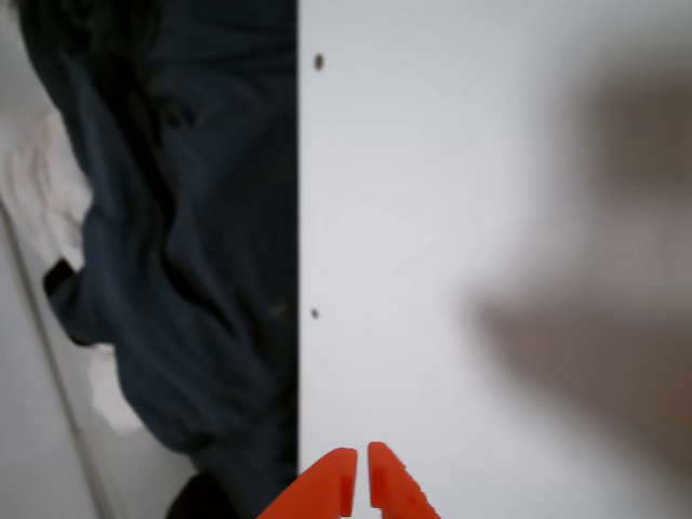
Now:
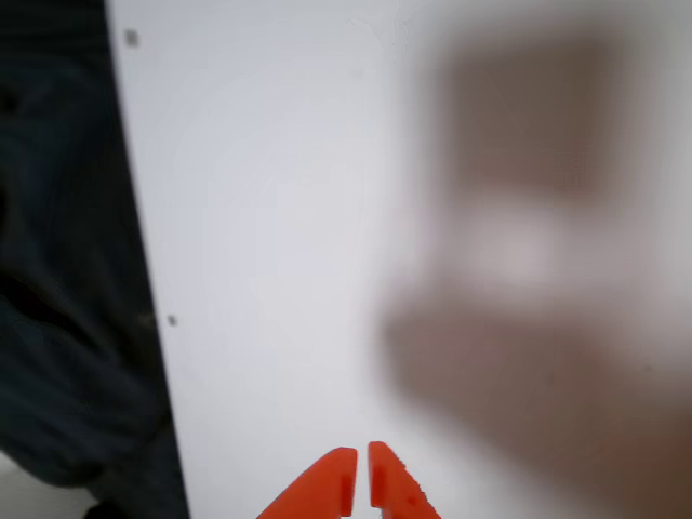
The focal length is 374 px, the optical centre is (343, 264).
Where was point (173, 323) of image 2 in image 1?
[315, 316]
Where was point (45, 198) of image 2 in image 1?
[211, 198]
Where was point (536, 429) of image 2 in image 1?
out of view
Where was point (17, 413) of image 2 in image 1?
[157, 380]
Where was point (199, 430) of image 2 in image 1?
[325, 418]
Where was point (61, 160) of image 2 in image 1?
[227, 167]
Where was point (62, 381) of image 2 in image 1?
[200, 356]
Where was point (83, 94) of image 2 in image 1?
[252, 110]
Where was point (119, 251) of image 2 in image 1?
[262, 248]
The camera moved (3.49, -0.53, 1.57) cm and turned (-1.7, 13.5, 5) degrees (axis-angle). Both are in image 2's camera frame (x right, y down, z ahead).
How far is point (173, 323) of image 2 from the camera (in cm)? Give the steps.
In image 1: (315, 316)
Lens distortion: small
Without the rotation = (315, 316) rotated by (1.7, -13.5, -5) degrees = (228, 313)
Disparity in x = 228 − 173 = 55 px
Pixels from centre = 228 − 343 = -115 px
Depth = (focal length × move right − pixels from centre × move ahead) ÷ disparity = (374 × 3.49 − (-115) × 1.57) ÷ 55 = (1305.26 − (-180.55)) ÷ 55 = 1485.81 ÷ 55 = 27.0 cm
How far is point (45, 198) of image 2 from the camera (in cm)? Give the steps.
In image 1: (211, 198)
Lens distortion: small
Without the rotation = (211, 198) rotated by (1.7, -13.5, -5) degrees = (93, 195)
Disparity in x = 93 − 45 = 48 px
Pixels from centre = 93 − 343 = -250 px
Depth = (focal length × move right − pixels from centre × move ahead) ÷ disparity = (374 × 3.49 − (-250) × 1.57) ÷ 48 = (1305.26 − (-392.5)) ÷ 48 = 1697.76 ÷ 48 = 35.4 cm
